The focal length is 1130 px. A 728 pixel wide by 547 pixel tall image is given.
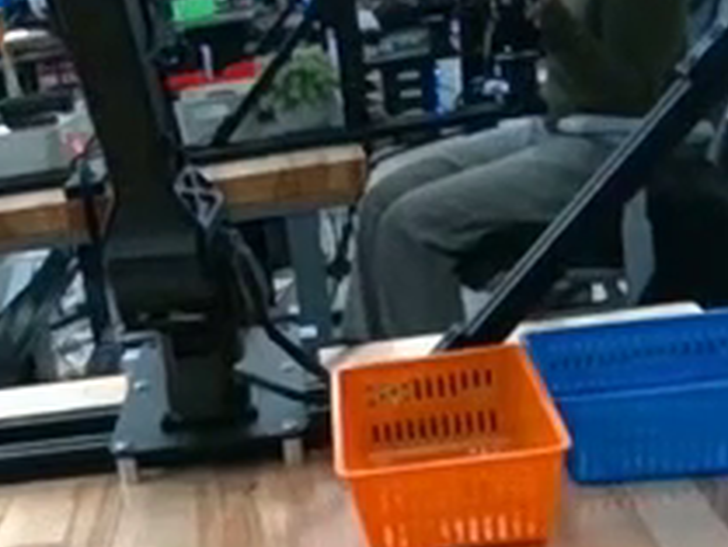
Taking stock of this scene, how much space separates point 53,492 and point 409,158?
115.6 centimetres

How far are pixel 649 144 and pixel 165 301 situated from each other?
299mm

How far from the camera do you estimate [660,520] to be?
0.608 metres

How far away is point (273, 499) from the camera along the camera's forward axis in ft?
2.192

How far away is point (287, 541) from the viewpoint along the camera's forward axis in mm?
618

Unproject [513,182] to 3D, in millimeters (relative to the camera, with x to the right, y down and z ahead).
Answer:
(212, -129, 1771)

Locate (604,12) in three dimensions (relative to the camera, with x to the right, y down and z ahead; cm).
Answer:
(34.1, -37.8, 181.2)

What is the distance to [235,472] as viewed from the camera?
71.0 centimetres

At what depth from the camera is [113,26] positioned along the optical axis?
599mm

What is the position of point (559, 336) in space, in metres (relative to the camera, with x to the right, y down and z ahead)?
(0.114, 0.040, 0.710)

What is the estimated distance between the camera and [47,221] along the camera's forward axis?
1.703m

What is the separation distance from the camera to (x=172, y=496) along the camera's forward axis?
68.4 cm

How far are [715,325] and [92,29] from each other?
398 millimetres

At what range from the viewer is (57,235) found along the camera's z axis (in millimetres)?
1716

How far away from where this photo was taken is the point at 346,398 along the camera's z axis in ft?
2.261

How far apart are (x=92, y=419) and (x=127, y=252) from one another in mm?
150
